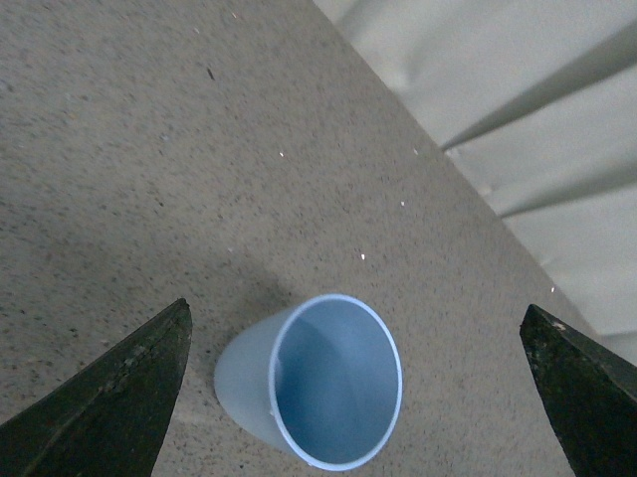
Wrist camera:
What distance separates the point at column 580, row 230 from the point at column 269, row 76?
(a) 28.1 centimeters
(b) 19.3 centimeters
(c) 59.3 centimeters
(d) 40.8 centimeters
(d)
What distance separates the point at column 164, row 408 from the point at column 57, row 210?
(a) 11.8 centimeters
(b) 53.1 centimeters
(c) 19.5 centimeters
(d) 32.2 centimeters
(c)
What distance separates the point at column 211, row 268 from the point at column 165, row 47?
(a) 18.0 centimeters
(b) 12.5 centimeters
(a)
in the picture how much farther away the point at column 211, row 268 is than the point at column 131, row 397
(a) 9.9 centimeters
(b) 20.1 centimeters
(b)
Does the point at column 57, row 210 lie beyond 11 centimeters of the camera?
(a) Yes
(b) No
(a)
